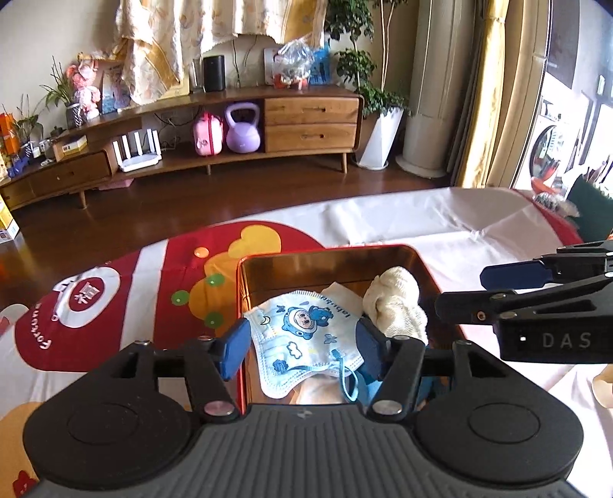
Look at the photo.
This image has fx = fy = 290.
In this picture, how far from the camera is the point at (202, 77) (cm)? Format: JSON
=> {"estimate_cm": 129.7}
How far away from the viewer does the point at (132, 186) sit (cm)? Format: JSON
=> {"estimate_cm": 146.9}
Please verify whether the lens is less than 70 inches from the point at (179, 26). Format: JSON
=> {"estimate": true}
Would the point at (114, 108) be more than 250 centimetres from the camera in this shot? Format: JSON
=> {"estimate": false}
